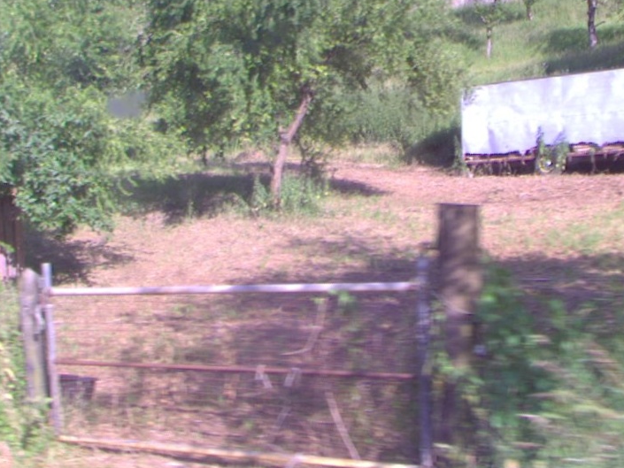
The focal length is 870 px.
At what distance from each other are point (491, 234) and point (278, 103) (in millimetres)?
5734

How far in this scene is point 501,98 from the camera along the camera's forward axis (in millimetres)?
23311

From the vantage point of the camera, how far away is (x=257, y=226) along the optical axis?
19110mm

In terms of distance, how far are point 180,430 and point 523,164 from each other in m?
18.4

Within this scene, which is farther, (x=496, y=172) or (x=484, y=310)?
(x=496, y=172)

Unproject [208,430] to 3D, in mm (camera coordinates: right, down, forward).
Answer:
(-819, 1500, 6851)

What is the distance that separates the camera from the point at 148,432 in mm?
6913

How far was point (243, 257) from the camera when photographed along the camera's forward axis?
16241 mm

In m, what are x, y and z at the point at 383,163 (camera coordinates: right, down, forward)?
(2.24, -2.10, 27.01)

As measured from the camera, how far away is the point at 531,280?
485 inches

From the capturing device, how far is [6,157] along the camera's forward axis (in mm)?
11761

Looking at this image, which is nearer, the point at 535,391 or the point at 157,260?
the point at 535,391

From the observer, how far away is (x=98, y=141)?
1443 centimetres

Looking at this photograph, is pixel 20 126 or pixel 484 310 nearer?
pixel 484 310

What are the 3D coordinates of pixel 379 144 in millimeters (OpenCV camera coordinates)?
(2312, -2912, 29712)

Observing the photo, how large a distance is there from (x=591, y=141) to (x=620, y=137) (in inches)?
28.6

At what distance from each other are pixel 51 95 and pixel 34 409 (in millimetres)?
8639

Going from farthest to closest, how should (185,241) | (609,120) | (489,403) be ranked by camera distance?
(609,120) > (185,241) > (489,403)

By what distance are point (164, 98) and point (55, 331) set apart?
12717mm

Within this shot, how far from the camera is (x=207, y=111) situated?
59.4 feet

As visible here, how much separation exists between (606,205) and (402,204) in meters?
4.80

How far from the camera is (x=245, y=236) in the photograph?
59.3ft

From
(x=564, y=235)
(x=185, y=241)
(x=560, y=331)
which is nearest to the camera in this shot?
(x=560, y=331)
